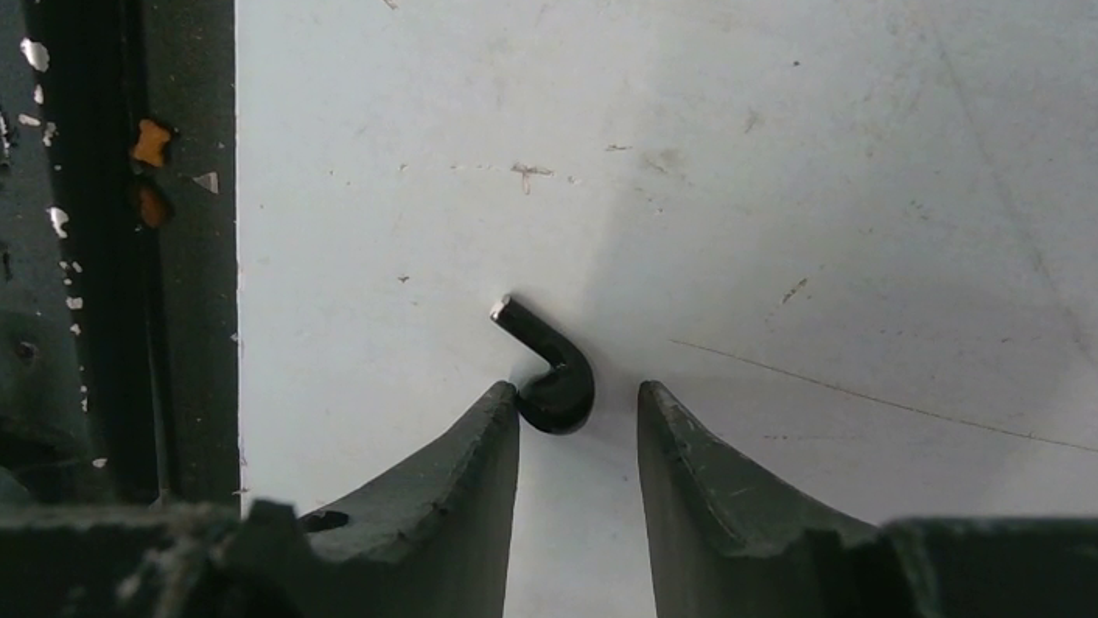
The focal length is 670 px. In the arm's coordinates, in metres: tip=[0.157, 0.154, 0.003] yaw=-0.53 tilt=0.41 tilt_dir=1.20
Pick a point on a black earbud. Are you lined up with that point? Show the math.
Black earbud: pixel (554, 383)
Where the gripper would land: (574, 394)
Offset right in the picture ≈ -0.004 m
Offset up in the picture ≈ 0.002 m
Picture right, in the arm's axes = (cos(yaw), sin(yaw)) = (cos(-0.53), sin(-0.53)) = (0.863, -0.506)
Picture up, in the arm's axes = (-sin(yaw), cos(yaw)) = (0.506, 0.863)
Move = offset right × picture right + offset up × picture up = -0.004 × (0.863, -0.506) + 0.002 × (0.506, 0.863) = (-0.002, 0.004) m
Target = tip + move = (0.157, 0.154) + (-0.002, 0.004) = (0.155, 0.158) m
Distance to move = √((-0.002)² + 0.004²) = 0.004 m
Lined up (within 0.02 m)? 0.004 < 0.02, so yes
